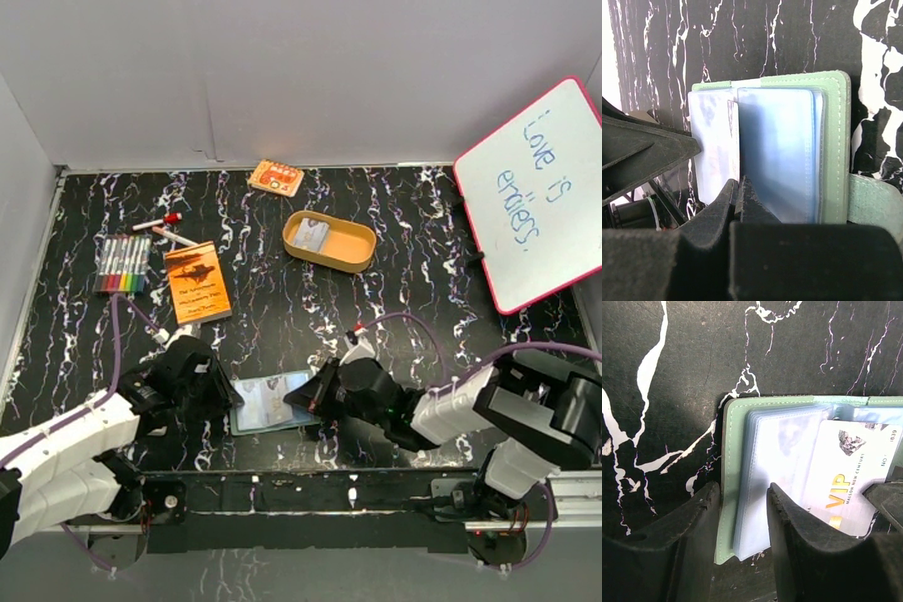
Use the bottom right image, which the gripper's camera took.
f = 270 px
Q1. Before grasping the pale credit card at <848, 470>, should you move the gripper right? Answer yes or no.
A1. yes

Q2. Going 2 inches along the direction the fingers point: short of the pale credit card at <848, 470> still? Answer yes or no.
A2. no

